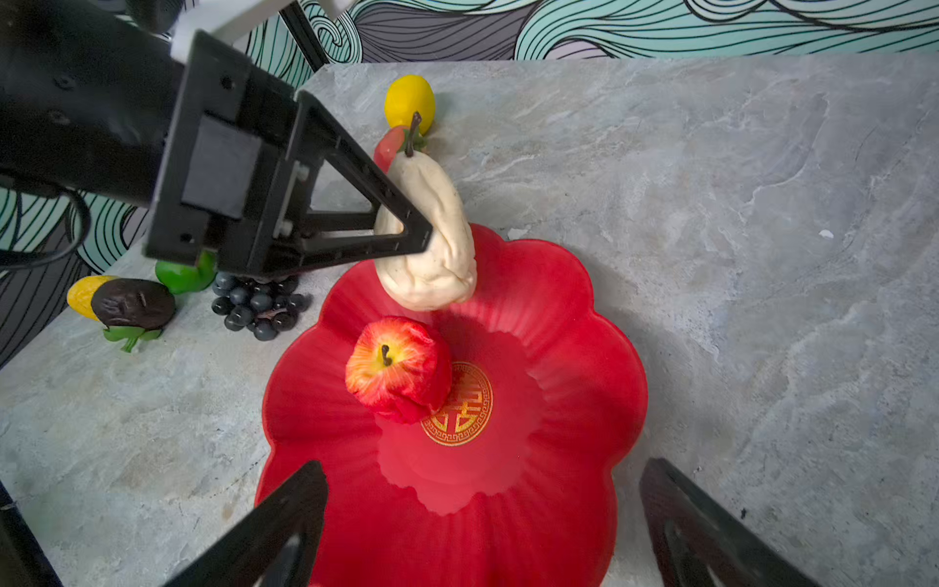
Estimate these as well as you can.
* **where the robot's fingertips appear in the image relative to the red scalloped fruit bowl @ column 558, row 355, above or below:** below
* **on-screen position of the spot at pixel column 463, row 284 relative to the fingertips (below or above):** above
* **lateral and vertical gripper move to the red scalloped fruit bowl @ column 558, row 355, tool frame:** right: 6 centimeters, down: 6 centimeters
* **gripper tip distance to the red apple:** 13 centimeters
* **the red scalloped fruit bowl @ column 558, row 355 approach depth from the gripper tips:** 13 centimeters
